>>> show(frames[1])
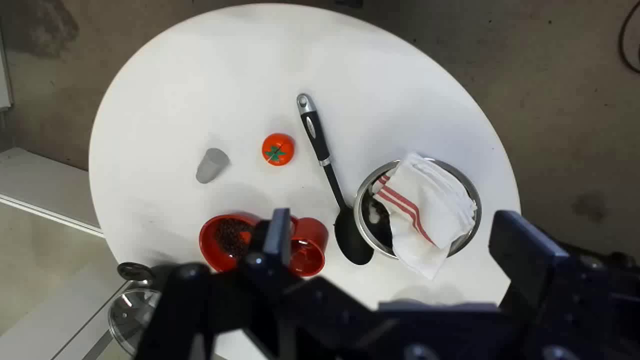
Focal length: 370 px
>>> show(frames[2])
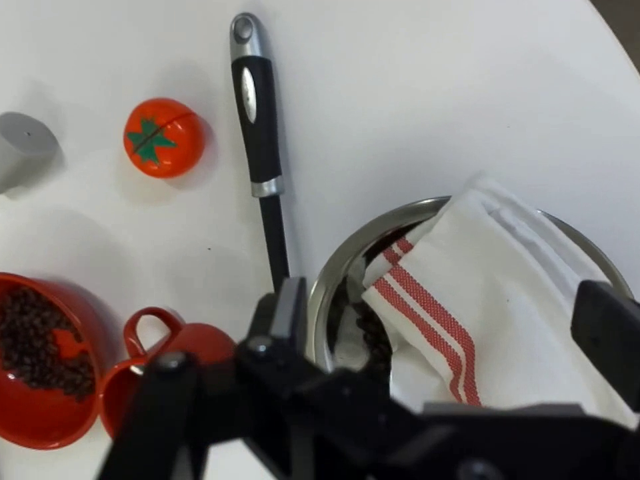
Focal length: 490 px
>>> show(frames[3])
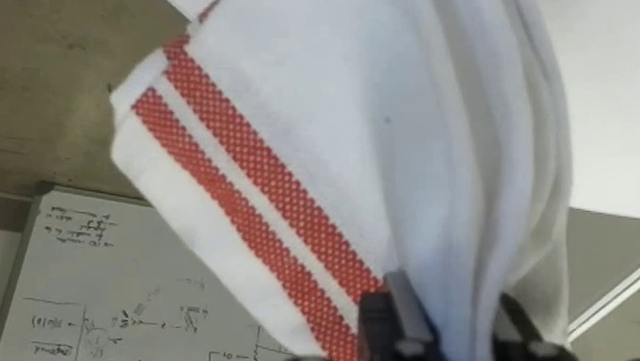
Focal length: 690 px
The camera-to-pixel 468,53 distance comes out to 15.4 cm.
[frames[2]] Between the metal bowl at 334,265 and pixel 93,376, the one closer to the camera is the metal bowl at 334,265.
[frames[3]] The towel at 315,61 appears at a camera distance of 17.2 cm.
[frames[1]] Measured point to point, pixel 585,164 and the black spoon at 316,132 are 111.3 cm apart.
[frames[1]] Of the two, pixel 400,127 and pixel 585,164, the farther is pixel 585,164.
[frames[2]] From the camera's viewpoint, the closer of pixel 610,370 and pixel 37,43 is pixel 610,370.
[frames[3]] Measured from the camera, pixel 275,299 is 18.4 cm away.
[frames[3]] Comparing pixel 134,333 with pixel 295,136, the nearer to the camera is pixel 295,136.
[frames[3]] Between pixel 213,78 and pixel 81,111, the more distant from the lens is pixel 81,111.
